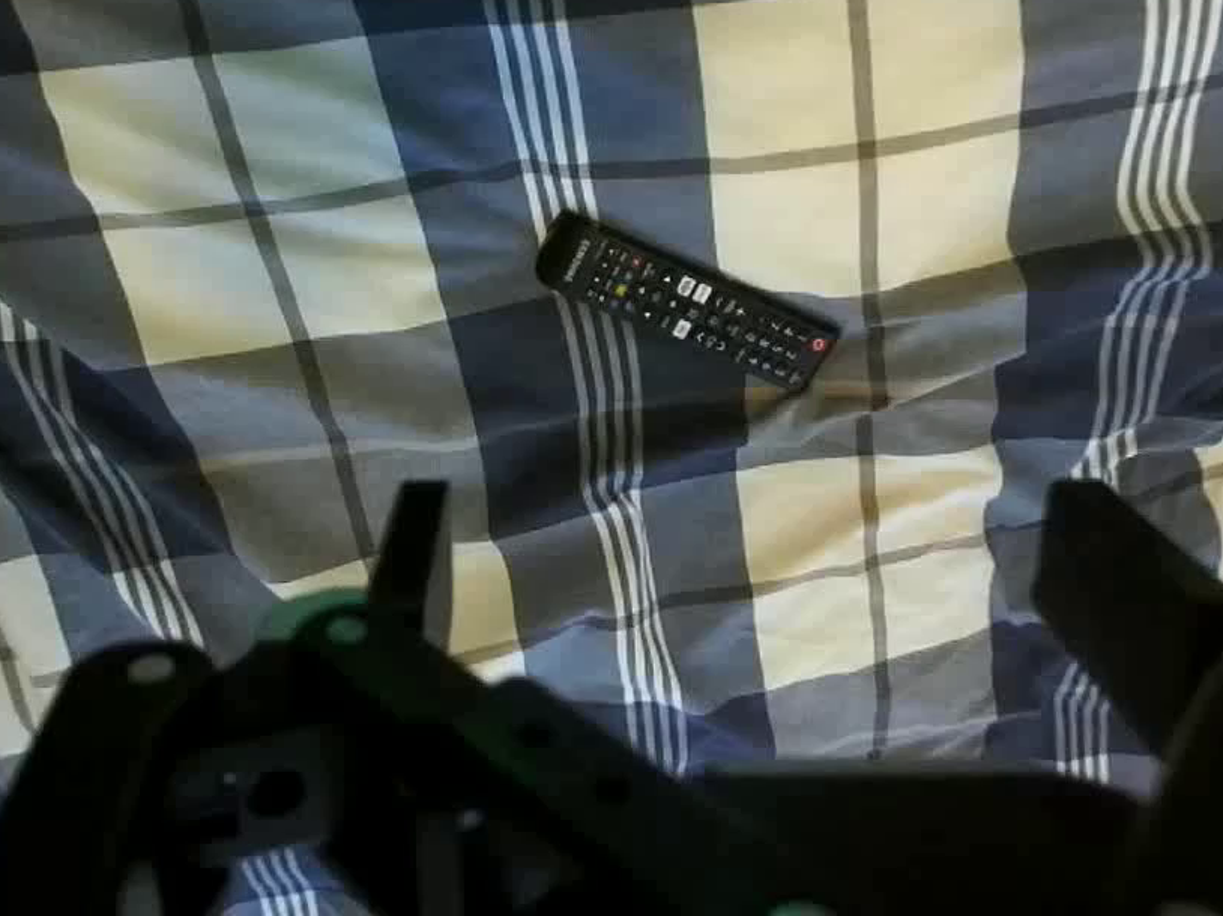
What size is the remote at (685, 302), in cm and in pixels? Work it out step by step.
Physical size ≈ 16.9 cm
Opposite edges: (544, 242), (822, 360)
Apparent size = √((822 − 544)² + (360 − 242)²) = 302 px
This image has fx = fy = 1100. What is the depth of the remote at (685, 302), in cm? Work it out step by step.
Distance from the camera = focal length × physical size ÷ apparent size = 1100 × 16.9 ÷ 302 = 61.6 cm
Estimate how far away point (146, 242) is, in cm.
55.8
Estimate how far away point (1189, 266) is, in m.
0.586
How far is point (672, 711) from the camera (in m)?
0.727
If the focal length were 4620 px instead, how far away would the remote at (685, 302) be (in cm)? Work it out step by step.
Distance from the camera = focal length × physical size ÷ apparent size = 4620 × 16.9 ÷ 302 = 258.5 cm
